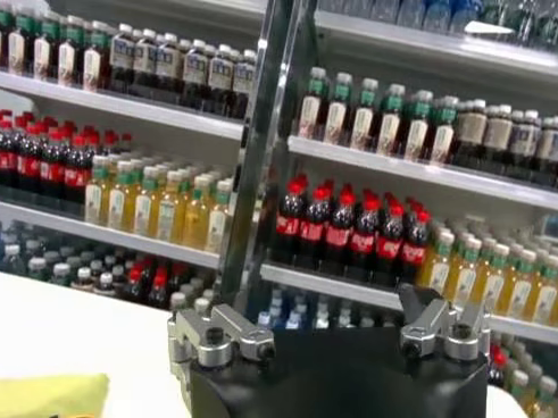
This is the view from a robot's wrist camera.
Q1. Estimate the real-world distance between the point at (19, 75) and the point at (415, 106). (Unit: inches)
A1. About 43.2 inches apart.

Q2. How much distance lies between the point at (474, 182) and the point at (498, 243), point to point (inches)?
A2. ~8.8 inches

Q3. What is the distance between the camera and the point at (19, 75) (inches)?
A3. That's 44.4 inches.

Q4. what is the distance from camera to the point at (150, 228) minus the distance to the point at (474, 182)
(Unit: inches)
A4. 6.7 inches more distance.

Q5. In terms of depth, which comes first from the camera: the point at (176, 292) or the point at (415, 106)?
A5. The point at (415, 106) is closer to the camera.

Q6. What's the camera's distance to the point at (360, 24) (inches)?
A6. The camera is 37.5 inches from the point at (360, 24).

